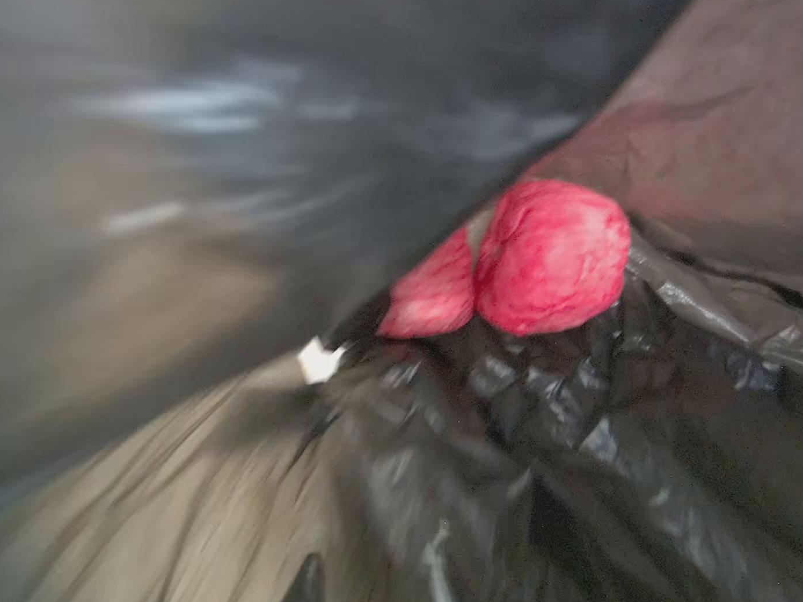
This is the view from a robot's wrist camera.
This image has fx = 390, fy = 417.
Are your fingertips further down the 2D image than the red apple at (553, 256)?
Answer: Yes
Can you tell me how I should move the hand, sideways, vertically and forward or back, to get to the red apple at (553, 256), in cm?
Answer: Right: 7.7 centimeters, up: 3.9 centimeters, forward: 11.1 centimeters
